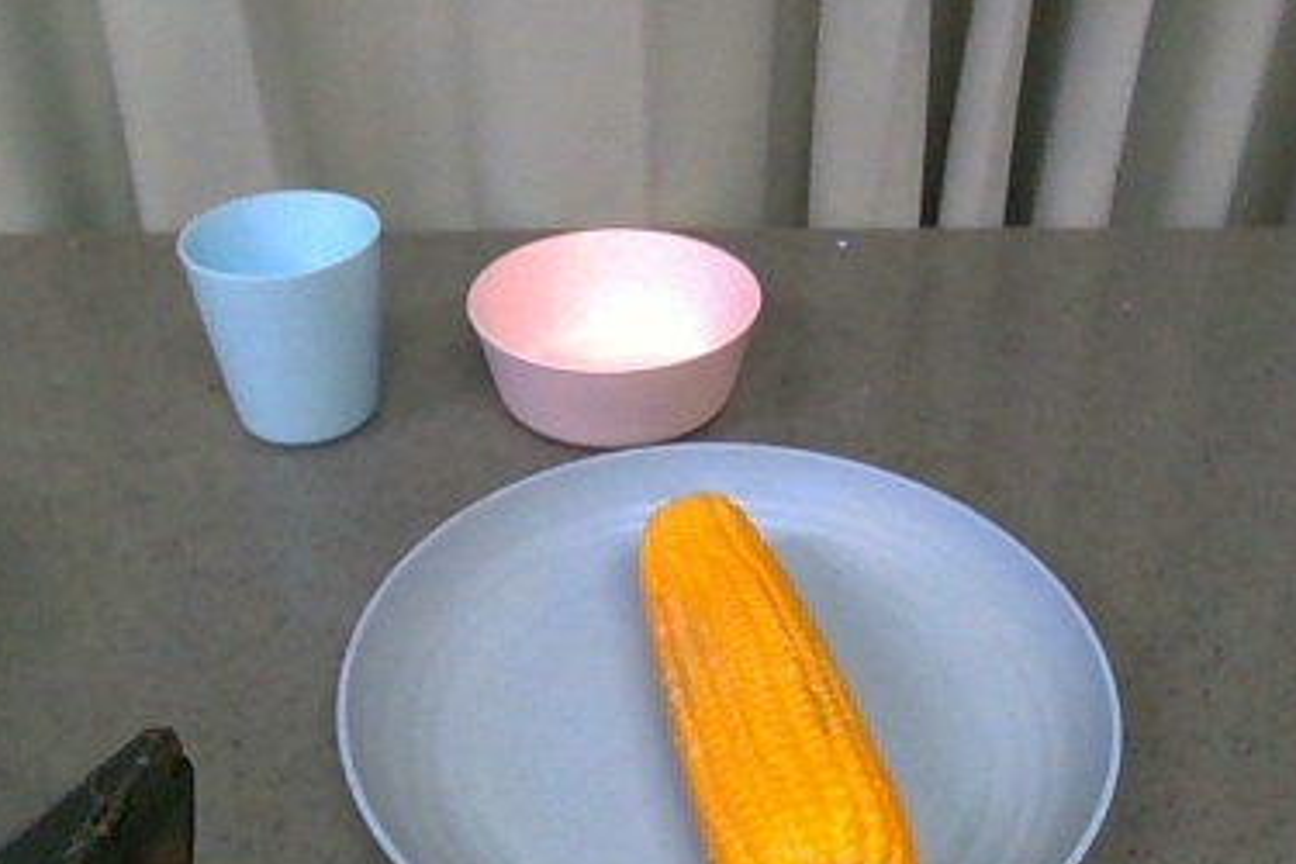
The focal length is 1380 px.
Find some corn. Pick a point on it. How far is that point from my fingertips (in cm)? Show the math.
Where the fingertips would meet: pixel (751, 760), depth ≈ 10.0 cm
Corn: pixel (800, 813), depth ≈ 33.1 cm
Ahead = object depth - fingertip depth = 33.1 - 10.0 = 23.1 cm
Right of the fingertips ≈ 3.0 cm
Down from the fingertips ≈ 6.5 cm
Straight-line distance = √(ahead² + right² + down²) = √(23.1² + 3.0² + 6.5²) = 24.2 cm
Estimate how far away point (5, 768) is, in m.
0.401
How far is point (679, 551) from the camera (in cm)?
42.3
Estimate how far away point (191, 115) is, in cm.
67.3
